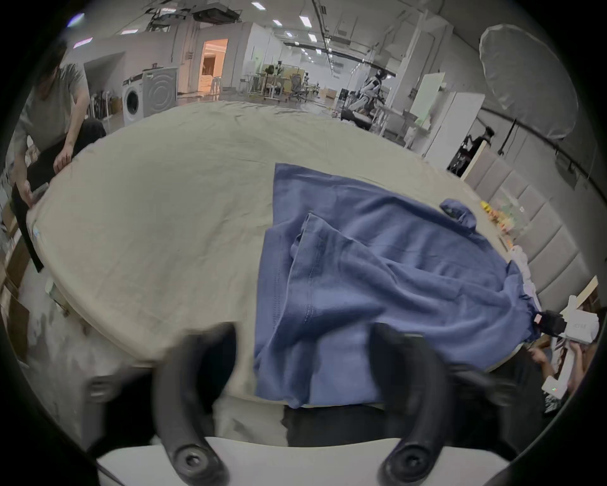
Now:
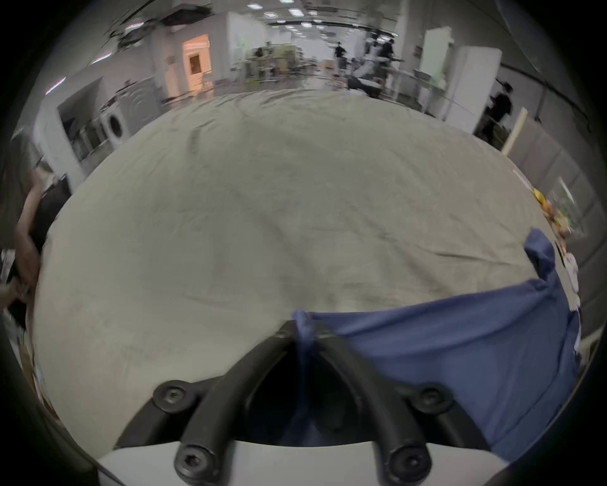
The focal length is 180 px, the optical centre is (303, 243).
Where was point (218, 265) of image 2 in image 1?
[264, 157]
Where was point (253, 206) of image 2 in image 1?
[278, 147]
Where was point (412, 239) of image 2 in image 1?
[345, 168]
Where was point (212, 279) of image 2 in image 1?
[262, 159]
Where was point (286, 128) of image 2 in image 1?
[292, 129]
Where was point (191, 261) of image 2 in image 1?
[250, 154]
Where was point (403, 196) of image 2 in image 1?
[346, 159]
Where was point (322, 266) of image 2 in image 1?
[306, 164]
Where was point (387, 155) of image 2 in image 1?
[345, 149]
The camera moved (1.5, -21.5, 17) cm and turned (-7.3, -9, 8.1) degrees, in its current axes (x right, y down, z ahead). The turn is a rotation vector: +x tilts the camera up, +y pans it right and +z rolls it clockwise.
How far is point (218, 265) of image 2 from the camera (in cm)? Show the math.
Same point in image 1: (264, 157)
Lens distortion: too large to triangulate
Estimated depth ~ 13.2 cm
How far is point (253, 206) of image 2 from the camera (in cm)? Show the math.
Same point in image 1: (278, 147)
Lens distortion: too large to triangulate
Estimated depth ~ 16.8 cm
